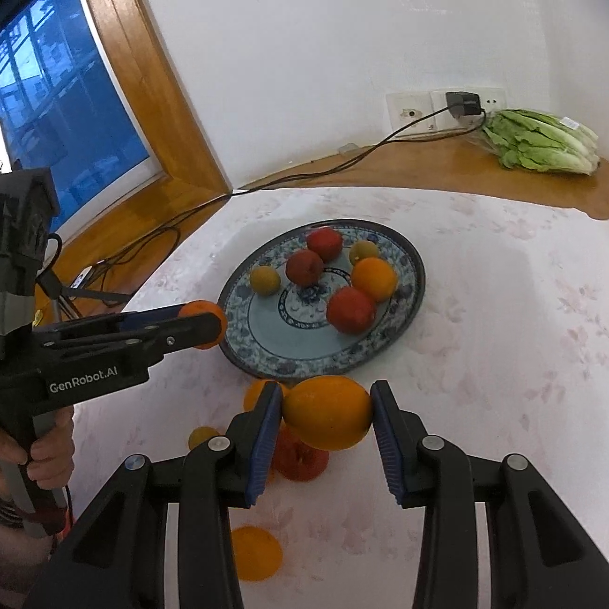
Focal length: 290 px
The real width of the small yellow fruit seen at (263, 278) is roughly 27 mm.
A string stretched from the orange seen at (328, 411) to the small yellow fruit seen at (263, 278) would measure 165 mm.
